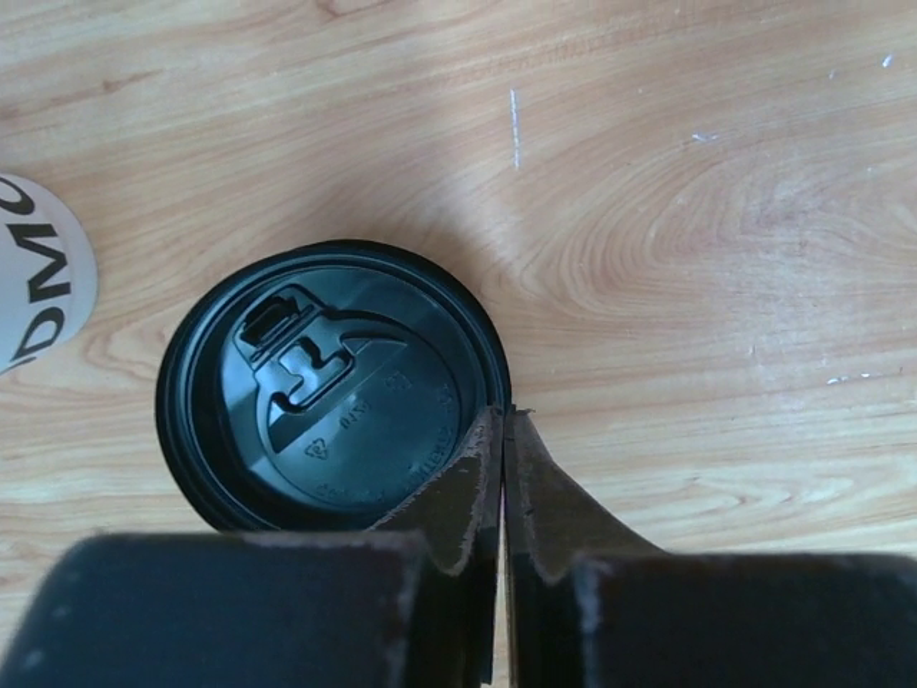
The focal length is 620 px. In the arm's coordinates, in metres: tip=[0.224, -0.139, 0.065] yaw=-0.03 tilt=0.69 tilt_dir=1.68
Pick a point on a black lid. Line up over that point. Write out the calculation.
Black lid: at (335, 364)
Spot straight below the gripper: (523, 367)
Gap right in the image ≈ -0.049 m
Gap up in the image ≈ 0.008 m
Image right, in the arm's axes = (cos(yaw), sin(yaw)) = (cos(-0.03), sin(-0.03)) = (1.000, -0.030)
Image up, in the arm's axes = (-sin(yaw), cos(yaw)) = (0.030, 1.000)
Move = gap right * image right + gap up * image up = -0.049 * (1.000, -0.030) + 0.008 * (0.030, 1.000) = (-0.049, 0.009) m
New position = tip + move = (0.224, -0.139) + (-0.049, 0.009) = (0.175, -0.130) m
Distance to move = sqrt((-0.049)^2 + 0.009^2) = 0.050 m
Lined up already (within 0.02 m)? 0.050 >= 0.02, so no
